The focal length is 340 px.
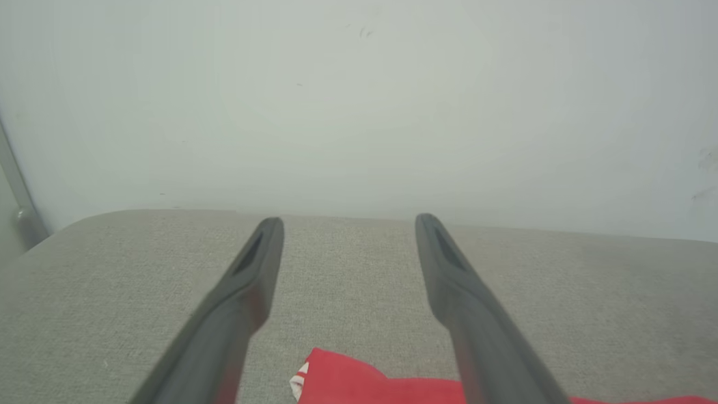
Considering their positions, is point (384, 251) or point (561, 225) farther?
point (561, 225)

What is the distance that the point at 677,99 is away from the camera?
591 millimetres

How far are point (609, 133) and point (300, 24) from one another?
60.0 centimetres

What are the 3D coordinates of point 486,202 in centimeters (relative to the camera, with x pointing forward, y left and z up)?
(68.5, -26.1, -0.1)

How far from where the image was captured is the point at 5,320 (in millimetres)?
290

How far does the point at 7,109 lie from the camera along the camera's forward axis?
610mm

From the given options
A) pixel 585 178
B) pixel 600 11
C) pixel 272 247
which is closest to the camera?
pixel 272 247

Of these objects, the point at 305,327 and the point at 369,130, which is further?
the point at 369,130

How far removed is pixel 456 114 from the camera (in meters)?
0.603

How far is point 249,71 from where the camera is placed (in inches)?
22.63

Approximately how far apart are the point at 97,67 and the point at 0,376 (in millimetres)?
530

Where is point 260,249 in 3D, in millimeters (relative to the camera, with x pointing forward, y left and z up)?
(86, 25, -12)

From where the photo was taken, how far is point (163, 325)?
29.2cm

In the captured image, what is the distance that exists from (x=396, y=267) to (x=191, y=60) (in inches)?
19.27

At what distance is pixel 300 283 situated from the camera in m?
0.353

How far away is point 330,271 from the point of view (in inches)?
14.69

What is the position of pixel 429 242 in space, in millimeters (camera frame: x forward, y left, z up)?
(90, -19, -11)

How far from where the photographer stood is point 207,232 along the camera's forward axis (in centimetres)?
43.7

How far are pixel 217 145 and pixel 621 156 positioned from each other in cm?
78.7

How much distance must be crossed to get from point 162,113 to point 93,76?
0.127 metres

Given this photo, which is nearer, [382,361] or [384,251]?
[382,361]

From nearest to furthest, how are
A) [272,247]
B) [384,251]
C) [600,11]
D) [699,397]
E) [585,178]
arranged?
[272,247] < [699,397] < [384,251] < [600,11] < [585,178]

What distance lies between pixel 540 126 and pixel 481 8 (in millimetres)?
238
